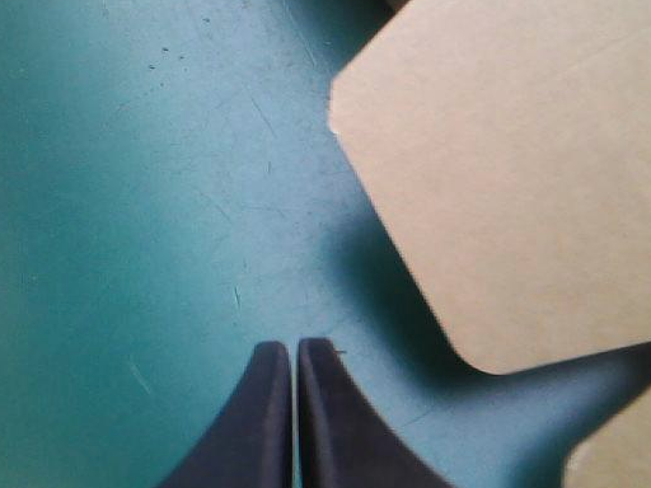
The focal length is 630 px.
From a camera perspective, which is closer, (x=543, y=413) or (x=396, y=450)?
(x=396, y=450)

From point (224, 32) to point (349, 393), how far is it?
0.297 m

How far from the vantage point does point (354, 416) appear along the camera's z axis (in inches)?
3.51

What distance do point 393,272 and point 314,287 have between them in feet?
0.125

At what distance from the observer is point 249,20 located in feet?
1.156

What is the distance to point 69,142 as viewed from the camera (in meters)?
0.319

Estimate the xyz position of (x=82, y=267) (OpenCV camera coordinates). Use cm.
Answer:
(-11.6, 1.1, 29.4)

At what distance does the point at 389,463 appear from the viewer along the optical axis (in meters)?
0.078

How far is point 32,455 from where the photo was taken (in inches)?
10.34

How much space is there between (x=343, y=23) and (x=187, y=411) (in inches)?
8.85

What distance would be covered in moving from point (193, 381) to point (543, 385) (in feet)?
0.499

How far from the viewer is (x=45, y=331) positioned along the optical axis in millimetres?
282

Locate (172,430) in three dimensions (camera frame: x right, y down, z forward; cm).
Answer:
(-6.5, 7.9, 26.9)

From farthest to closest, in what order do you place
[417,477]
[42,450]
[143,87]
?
1. [143,87]
2. [42,450]
3. [417,477]

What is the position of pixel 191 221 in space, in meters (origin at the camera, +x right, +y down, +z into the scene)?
(-0.066, -0.011, 0.305)

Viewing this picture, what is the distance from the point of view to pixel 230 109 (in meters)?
0.330

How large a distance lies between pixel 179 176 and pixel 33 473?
0.486ft

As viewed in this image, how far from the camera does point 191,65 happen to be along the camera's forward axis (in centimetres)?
33.9

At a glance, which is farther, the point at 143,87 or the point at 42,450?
the point at 143,87

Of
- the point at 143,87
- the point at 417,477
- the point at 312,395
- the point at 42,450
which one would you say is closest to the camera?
the point at 417,477

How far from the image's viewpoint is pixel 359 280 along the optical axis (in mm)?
297

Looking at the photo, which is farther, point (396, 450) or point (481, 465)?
point (481, 465)

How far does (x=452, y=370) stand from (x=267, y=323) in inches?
3.31
